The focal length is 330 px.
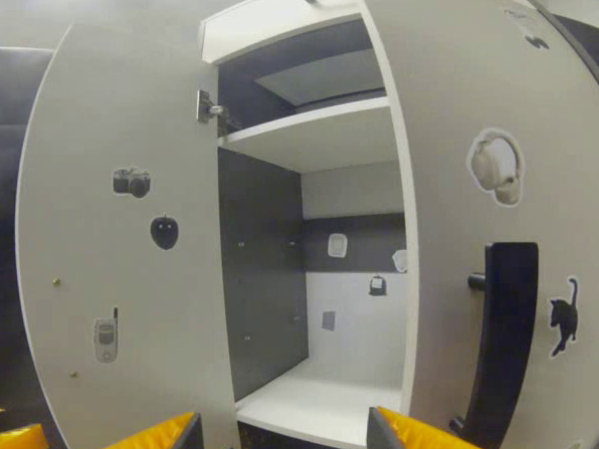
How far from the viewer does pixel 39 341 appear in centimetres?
18.9

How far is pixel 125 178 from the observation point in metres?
0.295

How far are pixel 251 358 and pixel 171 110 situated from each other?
426mm

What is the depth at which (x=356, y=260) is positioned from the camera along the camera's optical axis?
63.4 cm

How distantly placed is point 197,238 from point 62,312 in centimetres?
19.4

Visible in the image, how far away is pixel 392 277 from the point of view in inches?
23.55

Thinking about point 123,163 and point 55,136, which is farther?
point 123,163

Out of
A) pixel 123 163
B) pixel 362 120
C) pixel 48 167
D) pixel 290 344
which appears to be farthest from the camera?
pixel 290 344

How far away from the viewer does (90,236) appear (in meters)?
0.255

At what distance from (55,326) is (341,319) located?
0.545m

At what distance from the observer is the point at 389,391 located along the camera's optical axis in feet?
1.483

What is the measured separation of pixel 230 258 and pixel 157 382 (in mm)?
216

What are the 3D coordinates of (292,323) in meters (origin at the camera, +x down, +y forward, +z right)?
(0.218, 0.591, -0.011)

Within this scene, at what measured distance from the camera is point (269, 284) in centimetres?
52.9

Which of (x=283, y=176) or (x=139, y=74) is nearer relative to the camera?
(x=139, y=74)

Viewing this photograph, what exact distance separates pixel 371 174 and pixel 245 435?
0.584 metres

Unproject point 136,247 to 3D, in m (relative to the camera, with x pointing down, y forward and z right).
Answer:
(0.022, 0.299, -0.168)

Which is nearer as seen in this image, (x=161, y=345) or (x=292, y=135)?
(x=161, y=345)

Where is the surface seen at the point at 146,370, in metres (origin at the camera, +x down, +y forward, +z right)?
(0.173, 0.281, -0.166)

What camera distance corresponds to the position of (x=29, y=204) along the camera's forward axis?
0.203 metres

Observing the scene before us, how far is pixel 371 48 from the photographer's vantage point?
418mm

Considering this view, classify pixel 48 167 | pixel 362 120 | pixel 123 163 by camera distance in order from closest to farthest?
pixel 48 167
pixel 123 163
pixel 362 120

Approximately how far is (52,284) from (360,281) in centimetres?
54.0
